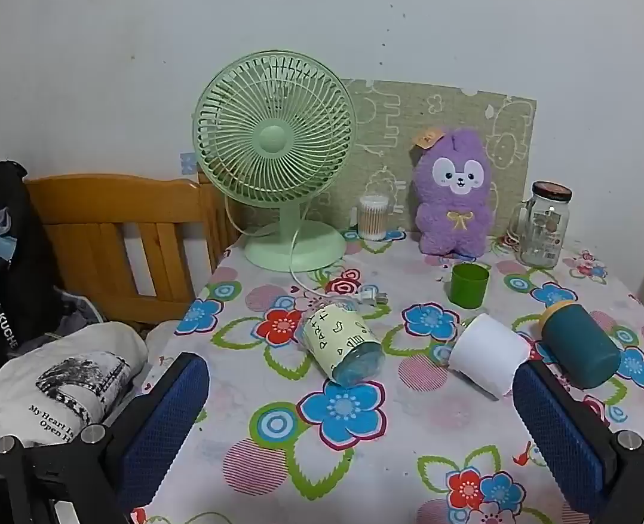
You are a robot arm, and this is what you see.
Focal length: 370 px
the flowered tablecloth at pixel <355, 478> vs the small green cup at pixel <469, 284>, which is further away
small green cup
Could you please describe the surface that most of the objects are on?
They are on a table covered with a colourful flower-patterned cloth.
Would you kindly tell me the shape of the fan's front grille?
The fan's front grille is round.
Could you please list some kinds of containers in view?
Cups, a bottle and a jar
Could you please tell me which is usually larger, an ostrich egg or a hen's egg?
An ostrich egg
